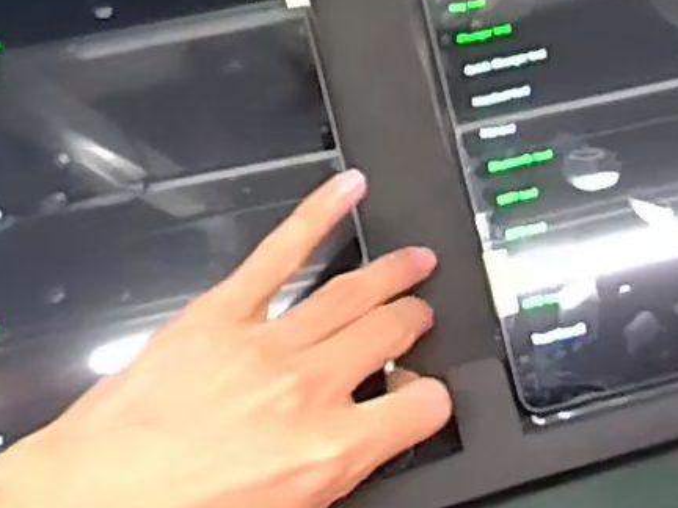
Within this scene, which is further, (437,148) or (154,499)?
(437,148)

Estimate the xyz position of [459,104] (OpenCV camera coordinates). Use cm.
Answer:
(4.5, -5.7, 36.9)

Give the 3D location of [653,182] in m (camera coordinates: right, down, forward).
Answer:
(0.117, -0.026, 0.353)

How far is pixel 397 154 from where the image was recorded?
14.74 inches

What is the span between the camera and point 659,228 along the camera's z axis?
0.35 meters

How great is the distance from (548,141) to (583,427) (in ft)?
0.35

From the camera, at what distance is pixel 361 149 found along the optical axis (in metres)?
0.38

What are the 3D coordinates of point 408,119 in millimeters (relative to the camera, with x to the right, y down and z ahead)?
(27, -52, 376)

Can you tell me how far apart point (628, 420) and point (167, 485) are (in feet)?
0.48

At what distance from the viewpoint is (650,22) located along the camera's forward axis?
362mm

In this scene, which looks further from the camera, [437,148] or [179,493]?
[437,148]

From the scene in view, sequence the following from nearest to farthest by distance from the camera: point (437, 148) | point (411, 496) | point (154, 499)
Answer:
point (154, 499) < point (411, 496) < point (437, 148)

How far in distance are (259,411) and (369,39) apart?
162 mm

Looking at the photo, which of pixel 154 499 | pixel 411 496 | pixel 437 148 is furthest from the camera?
pixel 437 148

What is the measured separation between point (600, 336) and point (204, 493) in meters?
0.15

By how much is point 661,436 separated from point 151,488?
6.28 inches

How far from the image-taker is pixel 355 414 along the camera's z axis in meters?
0.30

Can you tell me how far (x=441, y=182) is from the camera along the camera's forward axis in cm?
36.9

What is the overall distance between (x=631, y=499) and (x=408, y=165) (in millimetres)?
149

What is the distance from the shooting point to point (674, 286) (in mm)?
347

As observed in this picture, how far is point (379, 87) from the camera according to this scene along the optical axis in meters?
0.38

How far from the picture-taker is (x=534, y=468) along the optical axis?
12.95 inches
